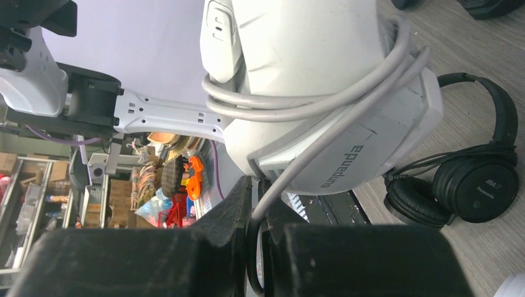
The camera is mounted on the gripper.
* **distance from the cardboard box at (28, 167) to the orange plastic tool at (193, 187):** 340.0 cm
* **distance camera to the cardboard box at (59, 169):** 330.2 cm
